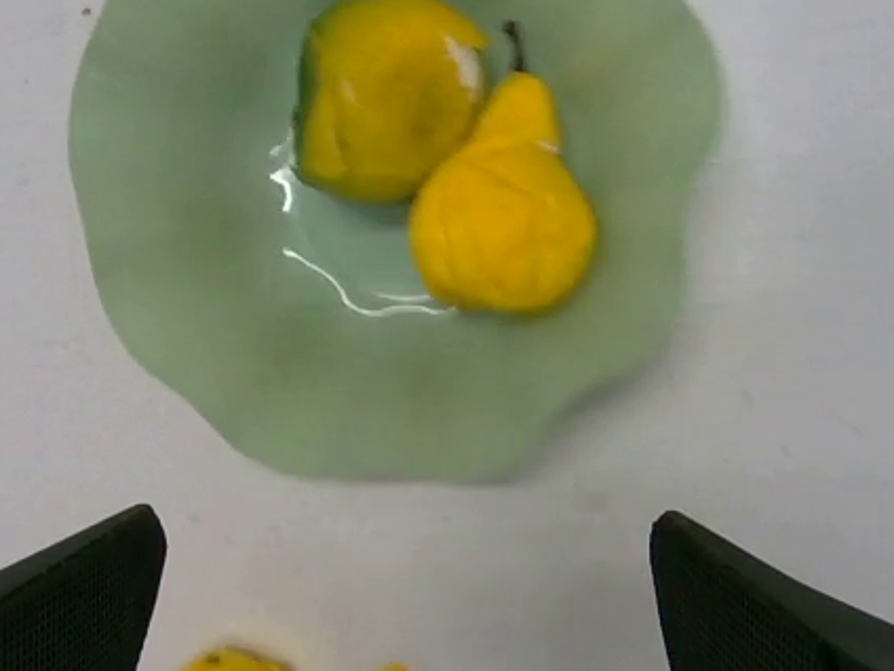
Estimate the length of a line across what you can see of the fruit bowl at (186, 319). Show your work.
Actual size ≈ 21.7 cm
Opposite edges: (76, 200), (692, 200)
Size in pixels = 692 − 76 = 616 px
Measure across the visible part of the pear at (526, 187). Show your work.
Actual size ≈ 5.5 cm
Opposite edges: (456, 151), (595, 223)
Size in pixels = √((595 − 456)² + (223 − 151)²) = 157 px
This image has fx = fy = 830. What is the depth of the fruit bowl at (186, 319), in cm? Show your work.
Distance from the camera = focal length × actual size / size in pixels = 830 × 21.7 / 616 = 29.2 cm
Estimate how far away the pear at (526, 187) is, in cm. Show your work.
Distance from the camera = focal length × actual size / size in pixels = 830 × 5.5 / 157 = 29.1 cm
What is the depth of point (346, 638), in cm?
37.3
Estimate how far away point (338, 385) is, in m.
0.326
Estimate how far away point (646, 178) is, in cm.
28.3
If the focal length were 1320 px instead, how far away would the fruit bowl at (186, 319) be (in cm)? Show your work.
Distance from the camera = focal length × actual size / size in pixels = 1320 × 21.7 / 616 = 46.5 cm
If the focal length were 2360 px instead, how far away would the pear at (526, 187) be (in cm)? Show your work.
Distance from the camera = focal length × actual size / size in pixels = 2360 × 5.5 / 157 = 82.7 cm
